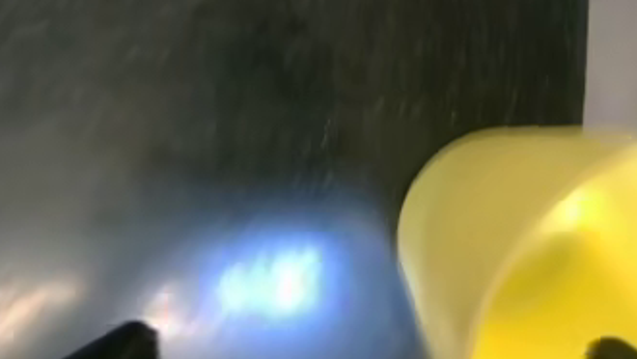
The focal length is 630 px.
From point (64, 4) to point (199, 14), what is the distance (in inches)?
1.26

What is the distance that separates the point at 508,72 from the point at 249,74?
72 millimetres

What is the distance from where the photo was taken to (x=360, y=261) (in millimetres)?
176

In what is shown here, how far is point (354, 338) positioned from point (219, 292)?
0.041m

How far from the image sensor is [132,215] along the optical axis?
0.537 feet

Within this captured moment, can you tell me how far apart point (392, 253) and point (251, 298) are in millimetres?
41

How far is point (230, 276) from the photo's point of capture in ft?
0.562

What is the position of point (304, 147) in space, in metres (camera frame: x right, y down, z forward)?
(-0.004, -0.009, 0.169)

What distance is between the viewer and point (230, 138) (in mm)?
165

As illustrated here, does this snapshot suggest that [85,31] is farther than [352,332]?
No

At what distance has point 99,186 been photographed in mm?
161

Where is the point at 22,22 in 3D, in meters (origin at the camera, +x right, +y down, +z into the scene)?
(-0.071, -0.038, 0.152)

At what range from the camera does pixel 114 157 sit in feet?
0.527

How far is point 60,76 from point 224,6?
0.144 ft

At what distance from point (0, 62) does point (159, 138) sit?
0.134 ft

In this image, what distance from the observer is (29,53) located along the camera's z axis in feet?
0.502

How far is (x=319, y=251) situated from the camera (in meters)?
0.174

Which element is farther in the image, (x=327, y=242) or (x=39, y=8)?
(x=327, y=242)

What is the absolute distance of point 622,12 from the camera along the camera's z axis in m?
0.181

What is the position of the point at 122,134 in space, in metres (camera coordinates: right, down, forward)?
(-0.049, -0.011, 0.160)
